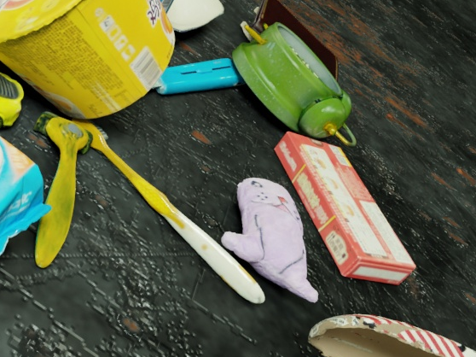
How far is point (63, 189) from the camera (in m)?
0.494
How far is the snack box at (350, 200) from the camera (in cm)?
71.0
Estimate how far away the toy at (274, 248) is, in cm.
59.5
